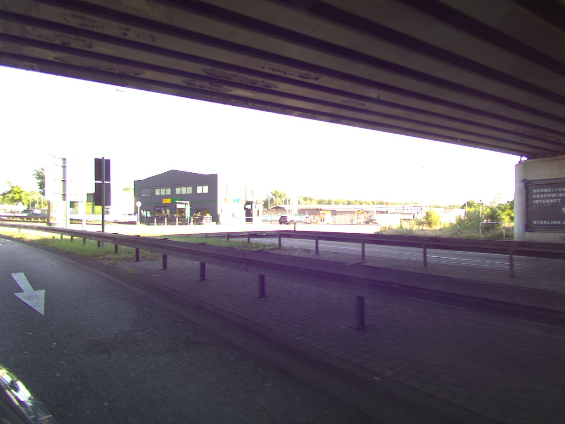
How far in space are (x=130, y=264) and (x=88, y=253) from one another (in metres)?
3.11

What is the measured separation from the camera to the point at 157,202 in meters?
57.9

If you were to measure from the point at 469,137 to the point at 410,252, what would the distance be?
238 inches

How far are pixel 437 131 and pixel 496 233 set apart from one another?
42.8 ft

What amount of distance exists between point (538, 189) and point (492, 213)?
21.2 feet

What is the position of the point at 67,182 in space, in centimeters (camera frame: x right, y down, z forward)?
(-1534, -208, 2583)

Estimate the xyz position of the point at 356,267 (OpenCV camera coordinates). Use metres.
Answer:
(1.82, 1.32, 8.59)

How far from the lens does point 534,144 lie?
17381mm

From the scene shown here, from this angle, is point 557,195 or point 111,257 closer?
point 111,257

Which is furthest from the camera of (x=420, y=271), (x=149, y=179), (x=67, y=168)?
(x=149, y=179)

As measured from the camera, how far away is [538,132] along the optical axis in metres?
14.9

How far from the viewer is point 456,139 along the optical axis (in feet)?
54.1

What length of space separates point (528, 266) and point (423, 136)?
724cm

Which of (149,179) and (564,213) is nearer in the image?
(564,213)

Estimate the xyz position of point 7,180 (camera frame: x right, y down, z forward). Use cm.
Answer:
(-4420, -498, 5855)

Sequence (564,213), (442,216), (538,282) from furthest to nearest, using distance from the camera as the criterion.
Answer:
1. (442,216)
2. (564,213)
3. (538,282)

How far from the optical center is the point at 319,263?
368 inches

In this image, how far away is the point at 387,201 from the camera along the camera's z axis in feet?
101

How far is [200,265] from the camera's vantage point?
915cm

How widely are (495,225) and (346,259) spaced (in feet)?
67.3

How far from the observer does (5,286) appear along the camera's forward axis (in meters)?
7.60

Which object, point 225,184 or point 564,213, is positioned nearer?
point 564,213

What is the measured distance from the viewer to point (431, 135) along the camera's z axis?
15721mm
